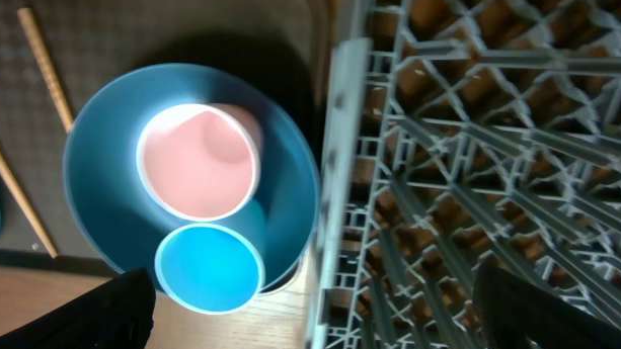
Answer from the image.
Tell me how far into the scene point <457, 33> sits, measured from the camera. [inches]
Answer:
roughly 10.0 in
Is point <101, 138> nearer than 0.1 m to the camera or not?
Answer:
no
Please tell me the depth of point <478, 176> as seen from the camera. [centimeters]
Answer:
roughly 28.5 cm
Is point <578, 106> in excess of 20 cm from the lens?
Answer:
yes
